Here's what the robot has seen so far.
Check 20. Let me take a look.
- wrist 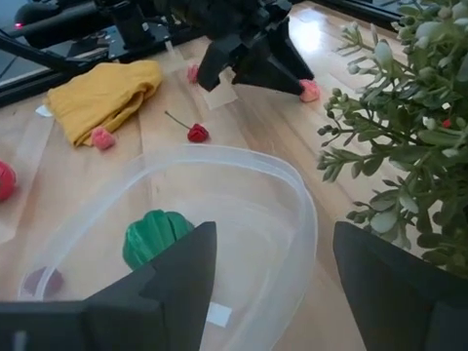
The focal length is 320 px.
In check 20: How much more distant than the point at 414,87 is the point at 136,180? 9.1 inches, approximately.
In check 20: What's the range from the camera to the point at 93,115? 17.8 inches or so.
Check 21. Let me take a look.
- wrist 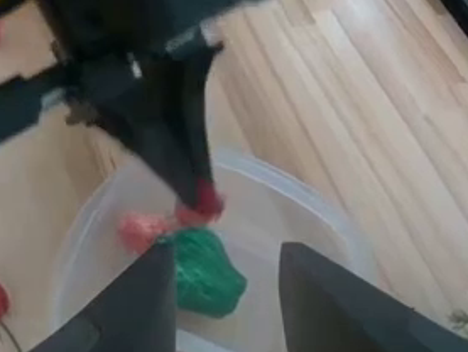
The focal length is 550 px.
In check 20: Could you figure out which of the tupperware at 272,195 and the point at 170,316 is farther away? The tupperware at 272,195.
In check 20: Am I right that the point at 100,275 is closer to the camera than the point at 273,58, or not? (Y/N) Y
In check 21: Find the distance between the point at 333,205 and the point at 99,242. 6.8 inches
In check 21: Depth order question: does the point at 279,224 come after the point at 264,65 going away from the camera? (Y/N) N
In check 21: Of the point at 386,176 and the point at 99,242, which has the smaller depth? The point at 99,242 is nearer.
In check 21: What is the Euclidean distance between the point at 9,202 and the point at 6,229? 0.7 inches or so.
